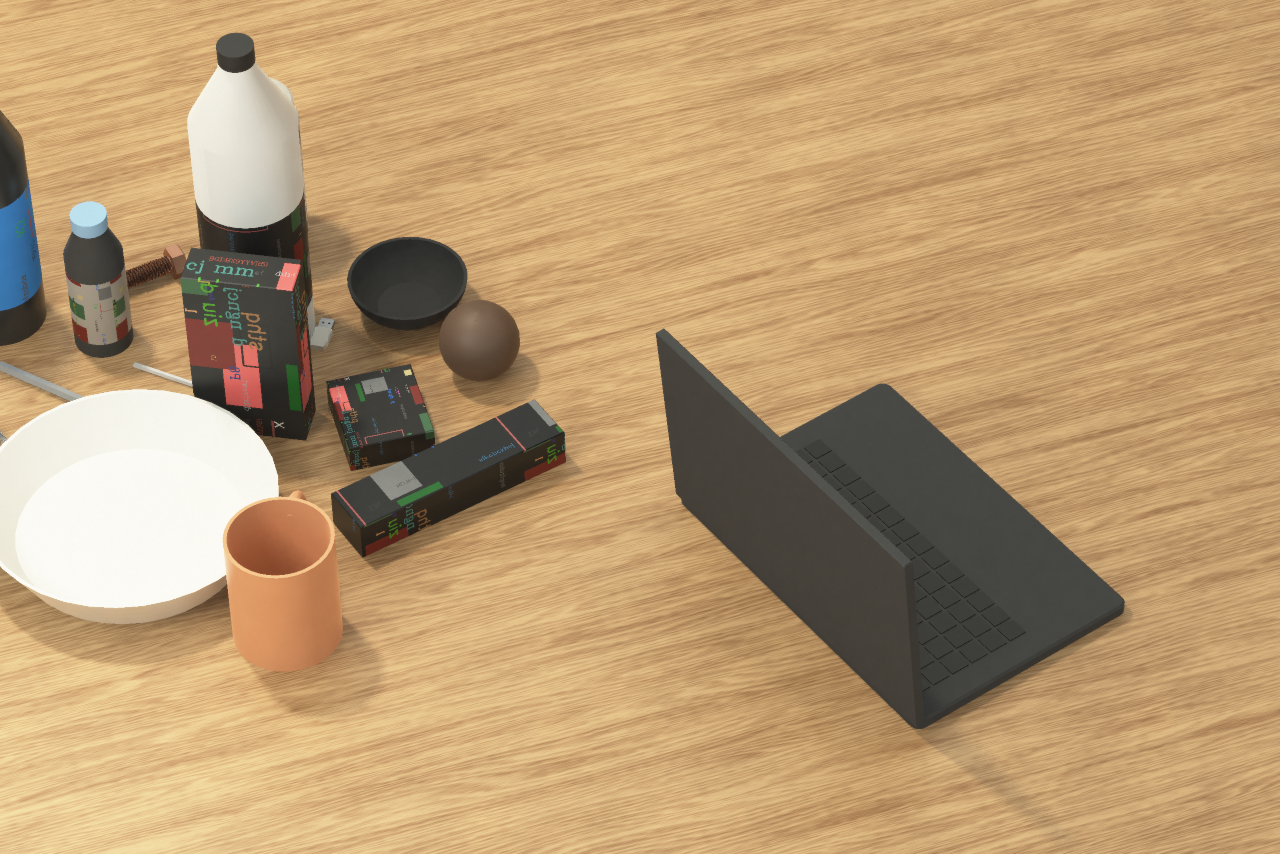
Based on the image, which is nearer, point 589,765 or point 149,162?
point 589,765

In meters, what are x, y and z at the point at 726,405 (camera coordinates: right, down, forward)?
(0.066, -0.016, 3.764)

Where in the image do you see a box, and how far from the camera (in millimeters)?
(380,416), 3993 millimeters

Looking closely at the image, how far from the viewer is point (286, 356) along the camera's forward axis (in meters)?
3.946

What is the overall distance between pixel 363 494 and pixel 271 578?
0.181m

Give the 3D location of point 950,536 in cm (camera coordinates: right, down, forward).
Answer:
(24.6, 8.7, 391.0)

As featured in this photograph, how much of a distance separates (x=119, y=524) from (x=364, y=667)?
0.830ft

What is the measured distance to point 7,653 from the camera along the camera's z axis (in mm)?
3854

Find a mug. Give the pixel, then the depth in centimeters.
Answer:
[283, 583], 376.5 centimeters

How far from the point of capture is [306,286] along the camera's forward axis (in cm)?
405.0

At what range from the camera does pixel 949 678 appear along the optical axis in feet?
12.481

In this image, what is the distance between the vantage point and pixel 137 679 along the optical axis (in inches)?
150.90

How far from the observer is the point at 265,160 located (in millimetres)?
3919

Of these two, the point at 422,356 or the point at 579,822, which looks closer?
the point at 579,822

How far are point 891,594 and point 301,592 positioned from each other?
0.457 meters

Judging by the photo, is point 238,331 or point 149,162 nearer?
point 238,331

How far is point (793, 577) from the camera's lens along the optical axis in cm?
383.0

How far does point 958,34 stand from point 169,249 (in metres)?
0.736

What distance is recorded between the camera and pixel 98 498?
396.5cm
